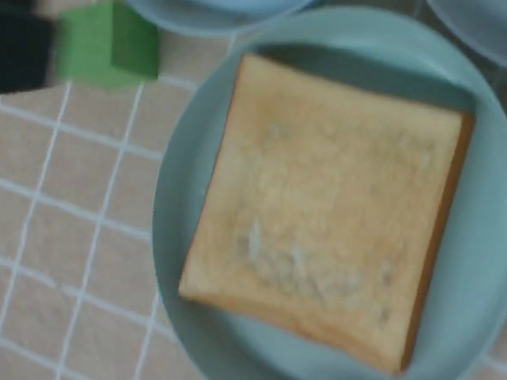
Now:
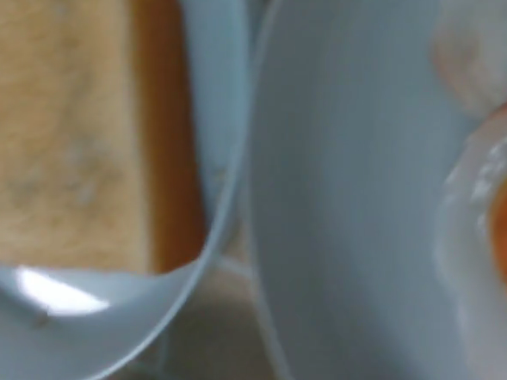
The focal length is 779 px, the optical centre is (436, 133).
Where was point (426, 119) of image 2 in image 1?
out of view
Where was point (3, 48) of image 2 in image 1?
out of view
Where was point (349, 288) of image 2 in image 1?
out of view
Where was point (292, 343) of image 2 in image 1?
out of view
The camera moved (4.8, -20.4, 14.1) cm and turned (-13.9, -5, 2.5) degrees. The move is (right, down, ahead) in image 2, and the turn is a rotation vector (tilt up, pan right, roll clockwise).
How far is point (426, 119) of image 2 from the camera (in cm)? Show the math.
Same point in image 1: out of view, so can't triangulate
Depth by eye ≈ 17.4 cm
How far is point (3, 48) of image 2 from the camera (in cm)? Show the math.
Same point in image 1: out of view, so can't triangulate
Depth by eye ≈ 20.8 cm
